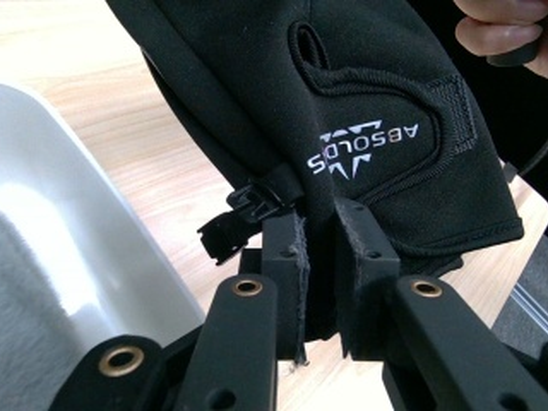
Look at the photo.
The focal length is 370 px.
- which one is more distant the small black clip at (238, 225) or the spot at (444, 139)
= spot at (444, 139)
- Need to know the nearer one: the spot at (490, 216) or the spot at (507, 262).
= spot at (490, 216)
- How far from the spot at (507, 262) is the spot at (490, 216) (cm)?
= 35.5
- Need depth of the spot at (547, 278) from the camera. Answer in cm.
= 134.1
- What's the camera depth reading for the spot at (444, 182) (cm)?
= 12.4
- Estimate depth: the spot at (305, 199). Answer in cm.
= 10.1
- How far is the spot at (305, 199) from the small black clip at (238, 225) (cm)?
= 2.0
